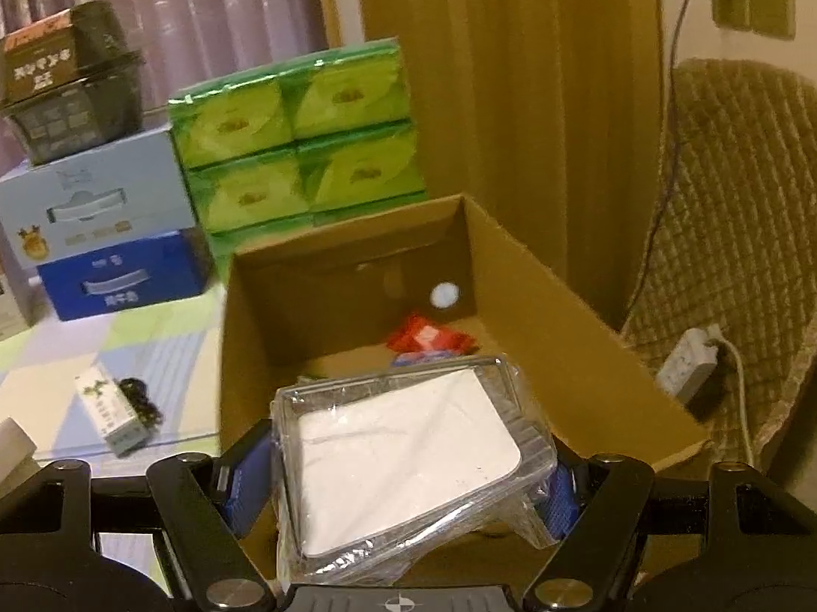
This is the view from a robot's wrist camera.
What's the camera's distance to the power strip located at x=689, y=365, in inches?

28.1 inches.

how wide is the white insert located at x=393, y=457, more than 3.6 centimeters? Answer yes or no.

Yes.

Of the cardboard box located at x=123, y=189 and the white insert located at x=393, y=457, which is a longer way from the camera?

The cardboard box.

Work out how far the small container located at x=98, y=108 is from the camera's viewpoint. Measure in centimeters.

56.1 centimeters.

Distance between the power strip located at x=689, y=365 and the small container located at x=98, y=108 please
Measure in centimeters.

83.7 centimeters.

